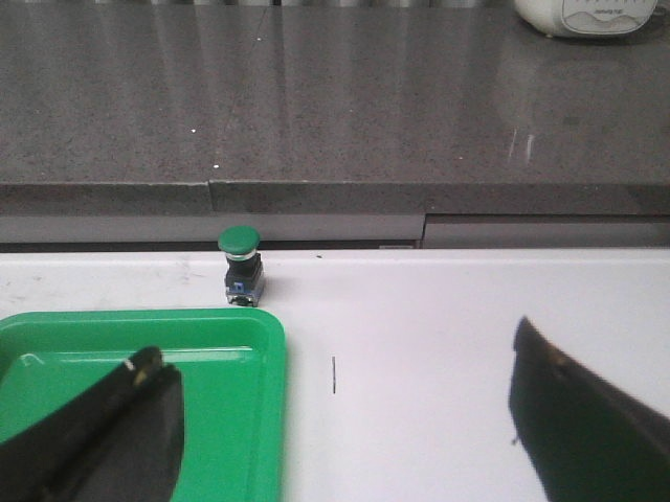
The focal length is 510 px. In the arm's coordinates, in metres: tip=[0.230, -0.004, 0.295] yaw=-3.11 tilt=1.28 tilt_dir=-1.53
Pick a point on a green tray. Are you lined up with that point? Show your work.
Green tray: at (228, 350)
Where the gripper would land if lowered vertically: below the picture
Gap right in the picture ≈ -0.106 m
Gap up in the picture ≈ 0.239 m
Picture right, in the arm's axes = (cos(yaw), sin(yaw)) = (cos(-3.11), sin(-3.11)) = (-1.000, -0.032)
Picture up, in the arm's axes = (-sin(yaw), cos(yaw)) = (0.032, -1.000)
Move = gap right × picture right + gap up × picture up = -0.106 × (-1.000, -0.032) + 0.239 × (0.032, -1.000) = (0.114, -0.236) m
Target = tip + move = (0.230, -0.004) + (0.114, -0.236) = (0.344, -0.240) m
Length of the move = √(0.114² + (-0.236)²) = 0.262 m
Lined up (within 0.02 m)? 0.262 ≥ 0.02, so no
